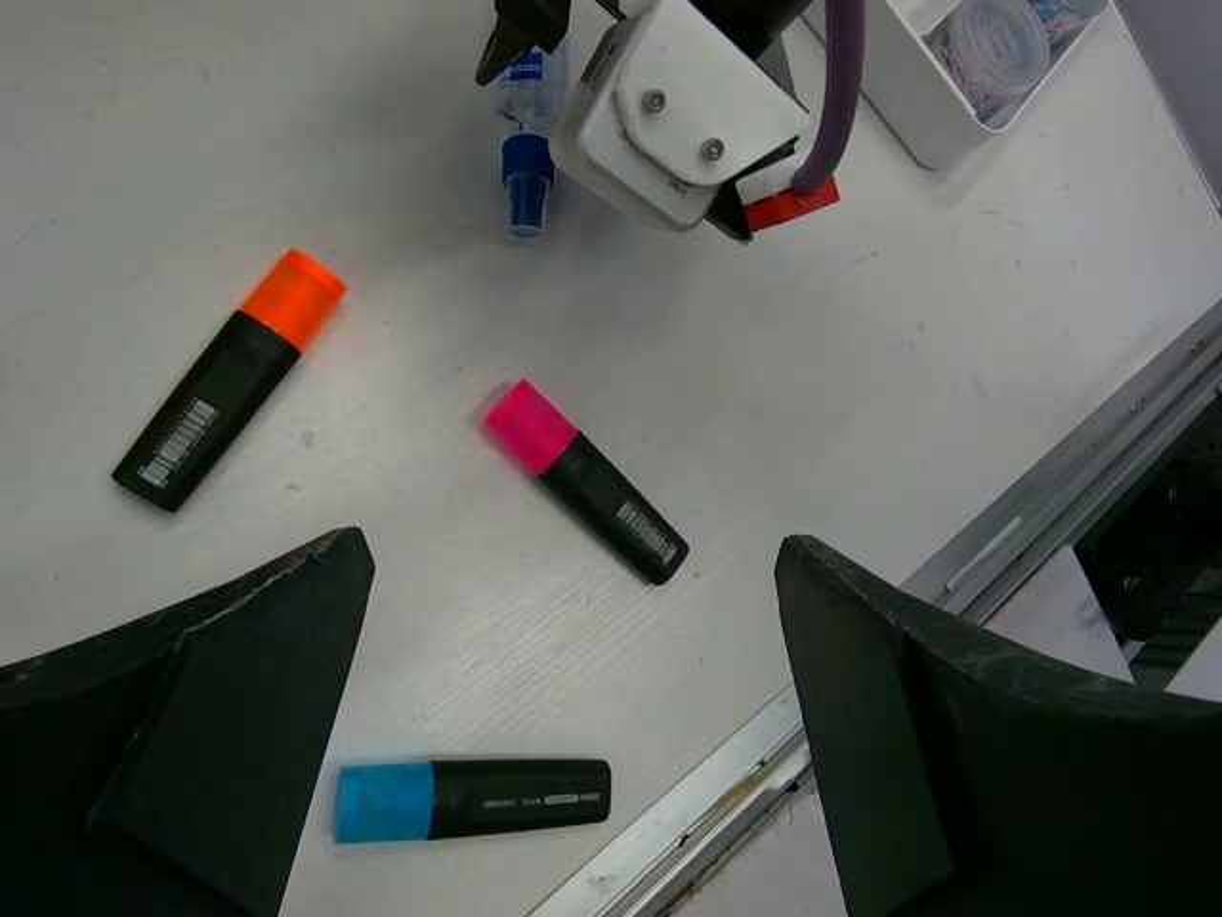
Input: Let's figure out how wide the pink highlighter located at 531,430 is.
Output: Approximately 0.025 m.
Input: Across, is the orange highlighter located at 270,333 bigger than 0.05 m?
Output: No.
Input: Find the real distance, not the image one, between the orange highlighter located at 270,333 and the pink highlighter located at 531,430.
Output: Approximately 0.104 m.
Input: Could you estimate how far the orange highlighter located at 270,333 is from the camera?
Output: Approximately 0.271 m.
